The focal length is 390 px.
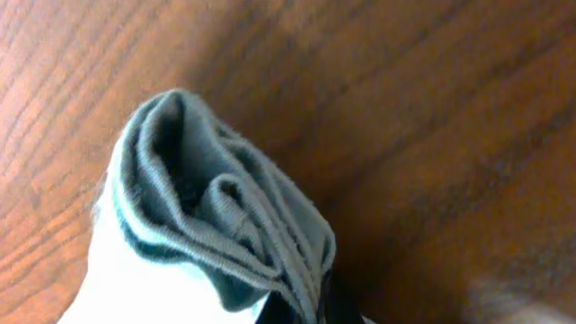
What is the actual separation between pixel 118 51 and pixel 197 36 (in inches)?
1.25

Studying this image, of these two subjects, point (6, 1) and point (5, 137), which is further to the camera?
point (5, 137)

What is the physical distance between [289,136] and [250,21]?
0.094 ft

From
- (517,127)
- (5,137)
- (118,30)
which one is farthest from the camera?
(5,137)

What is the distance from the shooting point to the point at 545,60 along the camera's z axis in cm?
6.4

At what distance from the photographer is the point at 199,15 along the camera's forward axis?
100mm

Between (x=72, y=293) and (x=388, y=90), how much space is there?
0.16 m

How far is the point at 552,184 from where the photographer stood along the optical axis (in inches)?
2.67

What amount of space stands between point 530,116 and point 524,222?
0.02 meters

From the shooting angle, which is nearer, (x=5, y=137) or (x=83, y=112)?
(x=83, y=112)

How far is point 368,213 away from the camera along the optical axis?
0.09 metres

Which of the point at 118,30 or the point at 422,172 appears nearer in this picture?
the point at 422,172

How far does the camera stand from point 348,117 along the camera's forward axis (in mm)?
85

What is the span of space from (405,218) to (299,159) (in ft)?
0.09

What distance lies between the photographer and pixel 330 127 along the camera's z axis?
3.47 inches

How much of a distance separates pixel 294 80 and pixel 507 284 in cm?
6.2

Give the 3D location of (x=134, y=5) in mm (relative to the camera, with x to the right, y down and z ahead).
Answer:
(-43, -44, 111)

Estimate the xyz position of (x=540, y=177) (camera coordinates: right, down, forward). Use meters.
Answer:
(0.046, 0.003, 0.068)

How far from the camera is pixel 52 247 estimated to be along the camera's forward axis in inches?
6.64

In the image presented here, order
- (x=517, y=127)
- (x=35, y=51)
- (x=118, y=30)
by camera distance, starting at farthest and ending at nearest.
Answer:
(x=35, y=51) → (x=118, y=30) → (x=517, y=127)

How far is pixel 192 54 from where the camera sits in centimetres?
10.4

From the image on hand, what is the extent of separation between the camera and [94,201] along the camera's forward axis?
0.14m

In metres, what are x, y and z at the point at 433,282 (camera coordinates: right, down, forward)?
(0.032, 0.026, 0.084)
